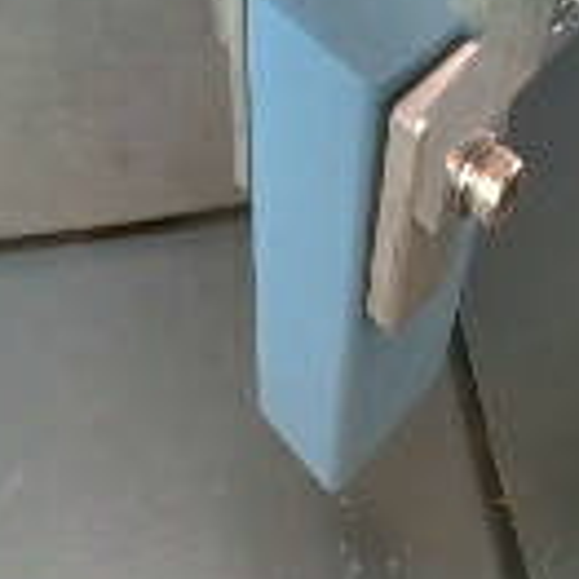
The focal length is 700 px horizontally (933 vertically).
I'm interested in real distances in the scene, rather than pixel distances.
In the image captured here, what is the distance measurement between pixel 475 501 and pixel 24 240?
212mm

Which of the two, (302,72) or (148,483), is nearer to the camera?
(302,72)

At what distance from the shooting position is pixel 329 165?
5.02 inches

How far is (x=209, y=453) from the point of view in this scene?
0.255 meters

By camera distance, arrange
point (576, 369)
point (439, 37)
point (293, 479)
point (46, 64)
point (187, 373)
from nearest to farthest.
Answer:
point (439, 37)
point (576, 369)
point (293, 479)
point (187, 373)
point (46, 64)

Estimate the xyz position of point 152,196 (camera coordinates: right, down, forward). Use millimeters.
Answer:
(-60, -30, 307)

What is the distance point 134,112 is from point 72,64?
1.16 inches

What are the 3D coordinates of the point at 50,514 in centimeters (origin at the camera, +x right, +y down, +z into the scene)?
(-8.6, 6.1, 24.5)

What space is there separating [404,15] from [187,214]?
0.679 feet

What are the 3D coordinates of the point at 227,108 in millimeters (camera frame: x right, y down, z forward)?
(-27, -58, 304)

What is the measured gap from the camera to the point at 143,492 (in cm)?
24.8

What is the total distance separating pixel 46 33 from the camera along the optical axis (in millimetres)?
297

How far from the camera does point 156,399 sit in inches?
10.57

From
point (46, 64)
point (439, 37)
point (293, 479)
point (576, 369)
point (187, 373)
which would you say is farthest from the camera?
point (46, 64)

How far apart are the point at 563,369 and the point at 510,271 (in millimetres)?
39

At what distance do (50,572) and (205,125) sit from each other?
15.2 cm

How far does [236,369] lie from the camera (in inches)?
10.81

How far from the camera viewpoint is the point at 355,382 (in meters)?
0.160

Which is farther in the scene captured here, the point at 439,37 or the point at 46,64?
the point at 46,64

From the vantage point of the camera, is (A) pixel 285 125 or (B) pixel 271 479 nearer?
(A) pixel 285 125

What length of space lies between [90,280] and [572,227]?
195mm

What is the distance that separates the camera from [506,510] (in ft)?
0.784

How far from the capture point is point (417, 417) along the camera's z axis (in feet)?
0.851
